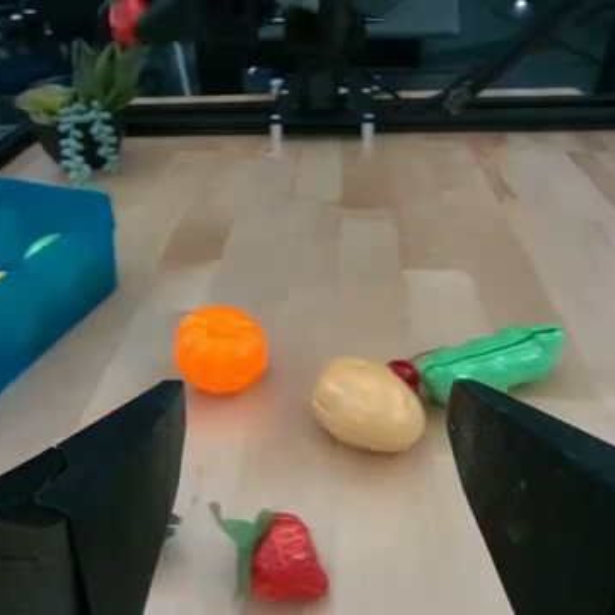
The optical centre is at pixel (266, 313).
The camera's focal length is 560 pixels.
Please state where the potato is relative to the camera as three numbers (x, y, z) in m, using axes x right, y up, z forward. 0.047, -0.042, 0.259
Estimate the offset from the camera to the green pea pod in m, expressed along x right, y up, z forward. 0.125, -0.024, 0.286
